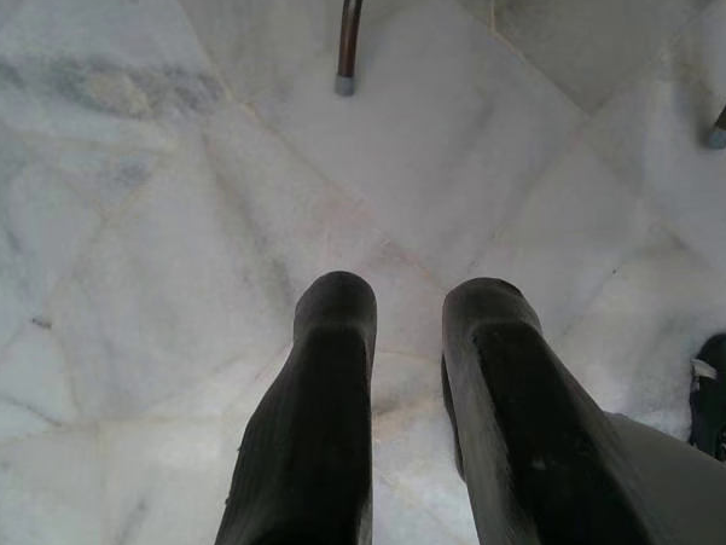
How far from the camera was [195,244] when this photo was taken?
0.657 m

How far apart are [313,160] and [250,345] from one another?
0.254 meters

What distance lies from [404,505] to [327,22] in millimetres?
624

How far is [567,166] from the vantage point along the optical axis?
0.593 metres

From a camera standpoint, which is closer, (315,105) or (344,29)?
(344,29)

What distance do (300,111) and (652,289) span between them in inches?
19.32

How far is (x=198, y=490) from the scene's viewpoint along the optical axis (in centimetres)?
66.0

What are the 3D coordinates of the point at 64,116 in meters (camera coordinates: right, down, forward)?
(-0.412, -0.215, 0.684)

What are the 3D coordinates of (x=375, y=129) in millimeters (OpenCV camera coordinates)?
(15, -180, 620)

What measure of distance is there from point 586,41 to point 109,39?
62.5 centimetres

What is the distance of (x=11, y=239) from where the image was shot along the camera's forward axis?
0.697 metres

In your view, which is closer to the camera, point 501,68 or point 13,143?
point 501,68

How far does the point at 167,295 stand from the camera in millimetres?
663

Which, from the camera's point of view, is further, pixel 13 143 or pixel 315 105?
pixel 13 143

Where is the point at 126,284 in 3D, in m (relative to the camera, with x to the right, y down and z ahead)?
(-0.321, 0.016, 0.672)

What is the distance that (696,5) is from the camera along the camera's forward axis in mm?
577

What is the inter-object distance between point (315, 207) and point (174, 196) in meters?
0.194

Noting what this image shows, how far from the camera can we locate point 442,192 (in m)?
0.611

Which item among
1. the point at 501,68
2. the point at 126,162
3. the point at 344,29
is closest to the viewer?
the point at 344,29

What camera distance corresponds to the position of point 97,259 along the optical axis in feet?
2.223

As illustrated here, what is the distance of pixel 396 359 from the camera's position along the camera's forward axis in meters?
0.621

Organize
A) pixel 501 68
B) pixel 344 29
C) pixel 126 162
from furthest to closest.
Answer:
pixel 126 162 → pixel 501 68 → pixel 344 29

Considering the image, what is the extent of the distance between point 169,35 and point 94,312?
388 millimetres
